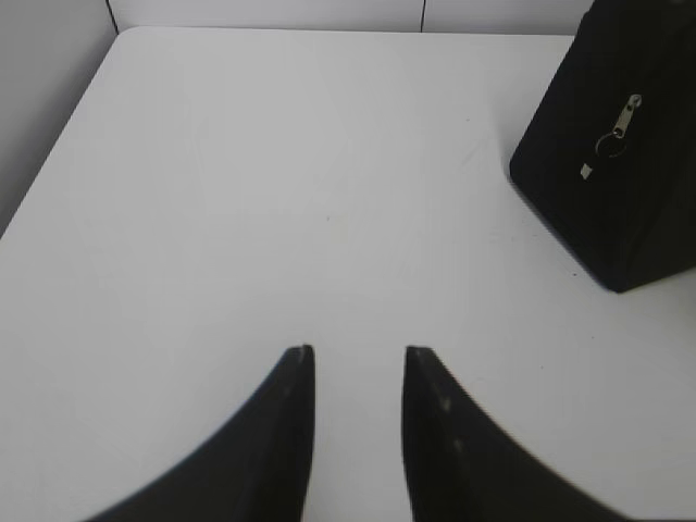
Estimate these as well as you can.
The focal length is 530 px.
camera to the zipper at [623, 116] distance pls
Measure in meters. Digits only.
0.377
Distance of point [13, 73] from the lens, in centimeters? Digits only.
48.3
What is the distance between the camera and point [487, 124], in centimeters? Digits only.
55.1
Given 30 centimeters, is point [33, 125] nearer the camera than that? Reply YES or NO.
NO
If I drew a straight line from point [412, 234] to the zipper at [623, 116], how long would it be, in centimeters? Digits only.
17.5
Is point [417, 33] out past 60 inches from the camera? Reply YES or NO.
NO
